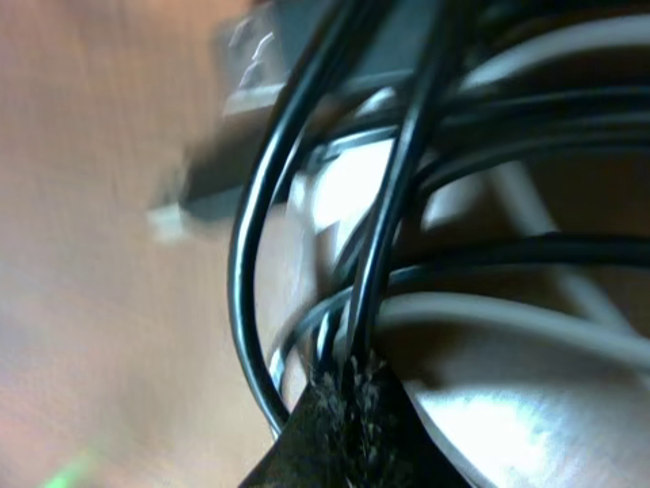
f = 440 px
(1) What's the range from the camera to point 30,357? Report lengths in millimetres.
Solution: ~183 mm
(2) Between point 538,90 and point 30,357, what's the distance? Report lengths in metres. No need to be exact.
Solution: ~0.21 m
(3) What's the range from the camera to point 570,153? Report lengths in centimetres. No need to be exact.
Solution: ~6 cm
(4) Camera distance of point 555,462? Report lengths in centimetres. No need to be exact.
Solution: ~9 cm
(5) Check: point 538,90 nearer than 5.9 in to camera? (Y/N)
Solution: Y
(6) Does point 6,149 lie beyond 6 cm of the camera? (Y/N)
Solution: Y
